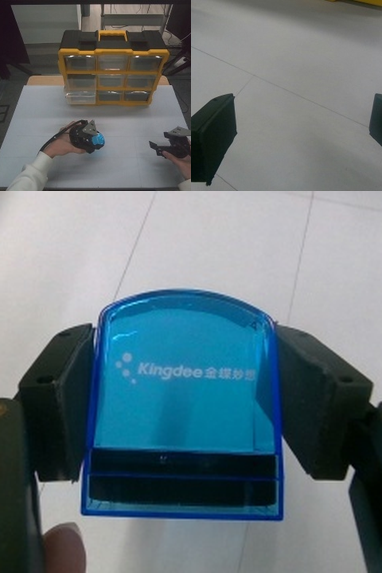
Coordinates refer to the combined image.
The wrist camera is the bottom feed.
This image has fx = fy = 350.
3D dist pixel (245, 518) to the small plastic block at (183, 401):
0.03 m.
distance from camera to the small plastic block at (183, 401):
0.10 m.
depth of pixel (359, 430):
0.08 m.
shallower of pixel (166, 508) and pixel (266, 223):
Pixel (166, 508).
